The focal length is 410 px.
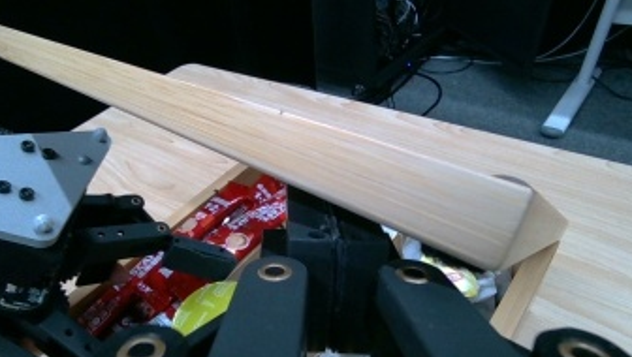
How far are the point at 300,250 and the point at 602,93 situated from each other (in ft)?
6.030

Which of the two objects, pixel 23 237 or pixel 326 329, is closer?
pixel 326 329

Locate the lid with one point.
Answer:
[313, 147]

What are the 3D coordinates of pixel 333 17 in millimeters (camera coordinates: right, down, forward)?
(62, -581, 1510)

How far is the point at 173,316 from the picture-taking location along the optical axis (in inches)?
9.19

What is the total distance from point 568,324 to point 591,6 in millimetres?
1753

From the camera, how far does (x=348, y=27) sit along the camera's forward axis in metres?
1.507

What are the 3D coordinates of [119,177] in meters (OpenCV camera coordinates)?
(-0.234, -0.001, 0.471)

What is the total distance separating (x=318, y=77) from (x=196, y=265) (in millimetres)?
1565

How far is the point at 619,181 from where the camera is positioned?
1.230ft

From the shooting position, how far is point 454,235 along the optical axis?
0.065 meters

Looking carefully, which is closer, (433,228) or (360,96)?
(433,228)

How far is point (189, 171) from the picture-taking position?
1.516ft

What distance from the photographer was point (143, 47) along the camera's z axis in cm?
106.9

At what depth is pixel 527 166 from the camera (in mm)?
404

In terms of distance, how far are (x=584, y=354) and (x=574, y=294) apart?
0.287 metres

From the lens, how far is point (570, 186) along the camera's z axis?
0.377 meters

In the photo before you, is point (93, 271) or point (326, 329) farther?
point (93, 271)
